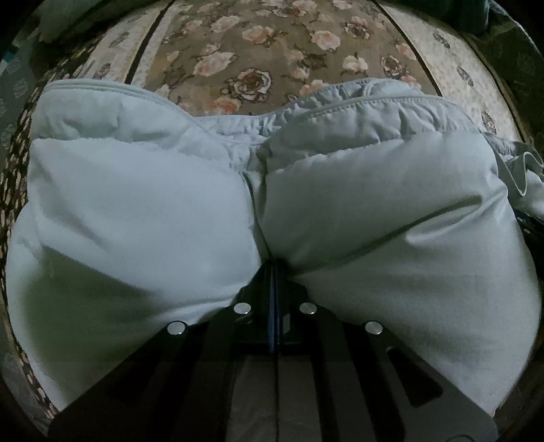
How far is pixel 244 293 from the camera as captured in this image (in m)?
0.089

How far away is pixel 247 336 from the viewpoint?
0.070 metres

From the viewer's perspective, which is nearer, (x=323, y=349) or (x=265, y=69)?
(x=323, y=349)

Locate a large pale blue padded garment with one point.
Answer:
(153, 204)

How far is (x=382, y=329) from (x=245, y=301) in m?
0.057

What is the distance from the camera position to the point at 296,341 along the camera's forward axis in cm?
6.5

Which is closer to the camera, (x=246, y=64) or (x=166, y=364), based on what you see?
(x=166, y=364)

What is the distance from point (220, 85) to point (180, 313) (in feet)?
0.665

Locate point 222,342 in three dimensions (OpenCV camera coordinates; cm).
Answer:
(-1.6, 4.1, 6.1)

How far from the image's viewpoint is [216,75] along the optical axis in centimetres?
17.7

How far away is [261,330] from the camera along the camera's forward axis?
0.235 ft

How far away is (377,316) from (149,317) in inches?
3.96

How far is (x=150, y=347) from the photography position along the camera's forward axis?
56mm

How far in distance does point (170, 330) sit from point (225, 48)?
261mm

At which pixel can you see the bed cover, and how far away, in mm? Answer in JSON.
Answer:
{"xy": [245, 51], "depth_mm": 175}

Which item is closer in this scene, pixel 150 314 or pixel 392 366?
pixel 392 366

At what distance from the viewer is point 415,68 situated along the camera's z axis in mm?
156

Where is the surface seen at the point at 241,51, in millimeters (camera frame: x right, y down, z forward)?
(-31, -188, 175)

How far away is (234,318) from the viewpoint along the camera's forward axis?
73 millimetres
